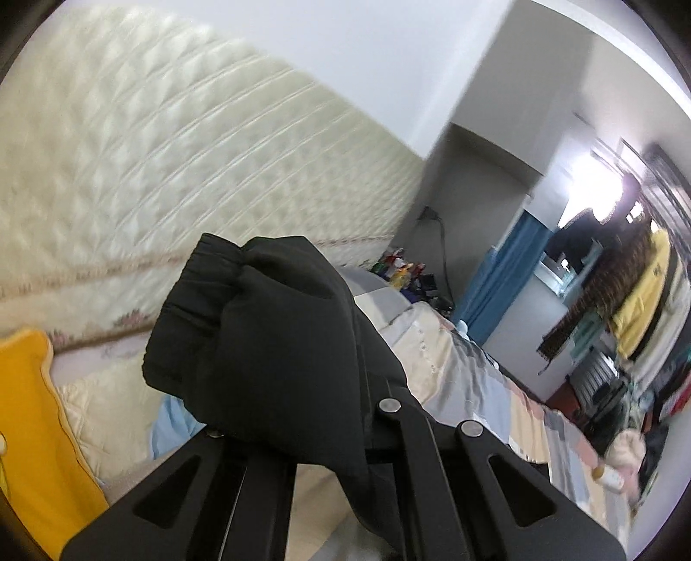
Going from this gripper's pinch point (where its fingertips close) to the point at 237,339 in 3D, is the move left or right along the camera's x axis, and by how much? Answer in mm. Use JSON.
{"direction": "left", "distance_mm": 34}

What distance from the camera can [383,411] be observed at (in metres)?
0.085

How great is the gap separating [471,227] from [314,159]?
3.415 feet

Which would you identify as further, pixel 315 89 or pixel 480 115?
pixel 480 115

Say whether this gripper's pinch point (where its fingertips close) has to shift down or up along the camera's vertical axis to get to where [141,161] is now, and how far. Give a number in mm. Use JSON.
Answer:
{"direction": "up", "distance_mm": 194}

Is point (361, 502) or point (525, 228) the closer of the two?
point (361, 502)

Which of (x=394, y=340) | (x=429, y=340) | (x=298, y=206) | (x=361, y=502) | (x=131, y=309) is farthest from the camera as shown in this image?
(x=429, y=340)

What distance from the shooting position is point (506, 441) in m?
0.537

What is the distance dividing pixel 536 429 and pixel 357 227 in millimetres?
914

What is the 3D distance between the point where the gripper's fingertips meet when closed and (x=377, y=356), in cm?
3.0

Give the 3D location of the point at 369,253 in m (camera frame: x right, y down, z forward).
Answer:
(0.097, -0.112, 0.965)

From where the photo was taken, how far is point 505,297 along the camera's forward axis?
1.833 metres

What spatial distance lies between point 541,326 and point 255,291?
7.946 feet

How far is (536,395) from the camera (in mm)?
1839

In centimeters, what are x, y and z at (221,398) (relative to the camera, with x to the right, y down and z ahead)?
(-3.7, 3.5, 7.0)

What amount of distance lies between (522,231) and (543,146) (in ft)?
3.693

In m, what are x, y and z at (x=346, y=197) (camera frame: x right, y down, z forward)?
(0.010, -0.218, 0.645)

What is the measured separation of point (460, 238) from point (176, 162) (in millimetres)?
1299

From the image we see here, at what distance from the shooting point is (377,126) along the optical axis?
0.568 m

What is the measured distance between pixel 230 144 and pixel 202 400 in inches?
15.08

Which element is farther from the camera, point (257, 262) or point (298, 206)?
point (298, 206)

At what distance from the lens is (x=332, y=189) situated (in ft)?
1.918

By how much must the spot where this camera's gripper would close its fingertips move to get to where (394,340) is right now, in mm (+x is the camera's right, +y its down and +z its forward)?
(120, 96, 471)

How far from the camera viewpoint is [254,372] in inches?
2.96

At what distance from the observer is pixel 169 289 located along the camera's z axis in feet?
1.286

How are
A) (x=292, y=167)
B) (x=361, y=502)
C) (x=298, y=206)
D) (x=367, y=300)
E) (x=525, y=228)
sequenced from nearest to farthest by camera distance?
(x=361, y=502)
(x=292, y=167)
(x=298, y=206)
(x=367, y=300)
(x=525, y=228)

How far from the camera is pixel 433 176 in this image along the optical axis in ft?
3.662
